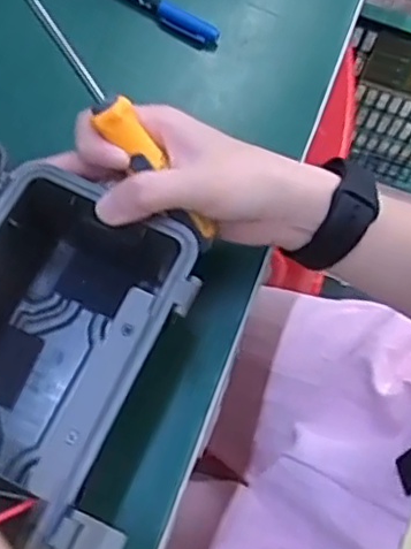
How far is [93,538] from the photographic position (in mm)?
311

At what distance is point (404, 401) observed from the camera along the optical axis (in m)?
0.534

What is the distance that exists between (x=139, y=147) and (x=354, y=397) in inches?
11.29

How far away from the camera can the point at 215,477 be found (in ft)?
2.152

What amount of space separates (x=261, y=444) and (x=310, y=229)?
27.5 cm

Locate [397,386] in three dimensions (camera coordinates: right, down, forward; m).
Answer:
(0.141, 0.081, 0.542)

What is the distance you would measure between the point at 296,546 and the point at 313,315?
0.559 feet

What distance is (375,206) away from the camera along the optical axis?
1.283ft

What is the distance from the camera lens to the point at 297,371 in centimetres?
59.2

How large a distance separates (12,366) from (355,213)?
204 millimetres

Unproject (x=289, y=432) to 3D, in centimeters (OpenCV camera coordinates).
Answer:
(6.7, 12.5, 59.6)

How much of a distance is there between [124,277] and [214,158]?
0.336ft

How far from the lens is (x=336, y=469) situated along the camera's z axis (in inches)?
20.58

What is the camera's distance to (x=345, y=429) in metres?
0.549

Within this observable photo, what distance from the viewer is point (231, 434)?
62.5cm

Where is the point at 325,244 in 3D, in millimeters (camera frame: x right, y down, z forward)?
(66, -17, 399)

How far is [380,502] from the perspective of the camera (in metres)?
0.489
